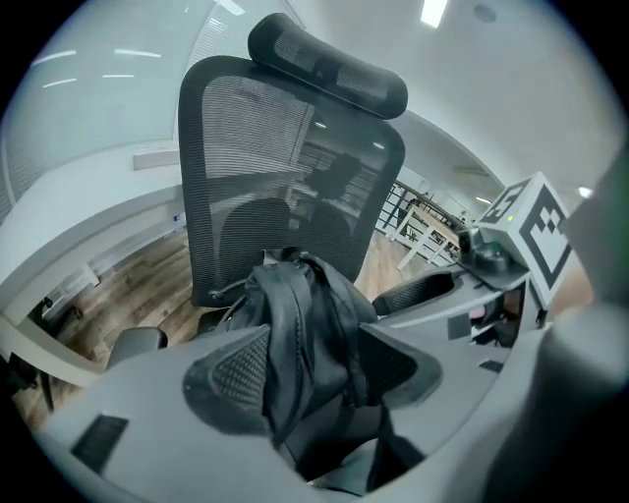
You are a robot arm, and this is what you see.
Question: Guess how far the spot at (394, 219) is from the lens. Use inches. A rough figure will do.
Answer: Roughly 100 inches.

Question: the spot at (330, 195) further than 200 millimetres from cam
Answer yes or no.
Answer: Yes.

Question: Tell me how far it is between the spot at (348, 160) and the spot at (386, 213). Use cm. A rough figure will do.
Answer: Roughly 261 centimetres.

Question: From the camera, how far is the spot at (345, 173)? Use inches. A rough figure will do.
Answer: Roughly 12 inches.

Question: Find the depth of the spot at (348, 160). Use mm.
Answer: Roughly 302 millimetres.

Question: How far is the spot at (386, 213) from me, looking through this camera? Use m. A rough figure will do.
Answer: Roughly 2.53 metres.

